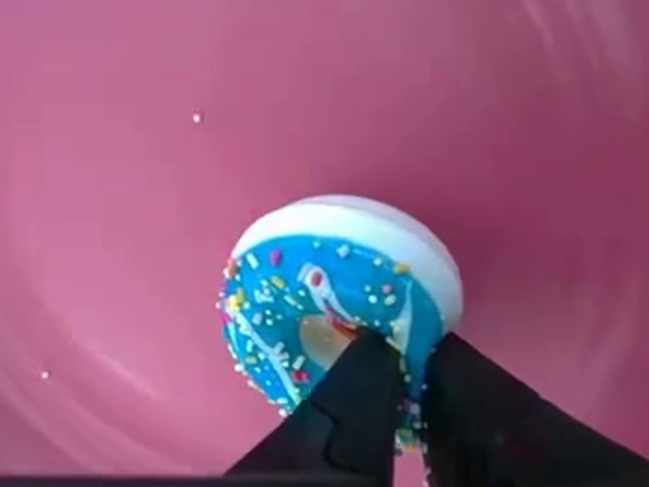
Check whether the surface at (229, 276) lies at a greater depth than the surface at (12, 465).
No.

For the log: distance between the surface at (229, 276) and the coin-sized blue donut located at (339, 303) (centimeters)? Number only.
2.3

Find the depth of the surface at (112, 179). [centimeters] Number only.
13.4

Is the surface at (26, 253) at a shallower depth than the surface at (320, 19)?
No.

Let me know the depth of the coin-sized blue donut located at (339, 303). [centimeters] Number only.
10.4

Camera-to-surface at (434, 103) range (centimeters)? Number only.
10.1

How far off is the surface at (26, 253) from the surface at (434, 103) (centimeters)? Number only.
10.7

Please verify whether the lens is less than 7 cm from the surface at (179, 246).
No.

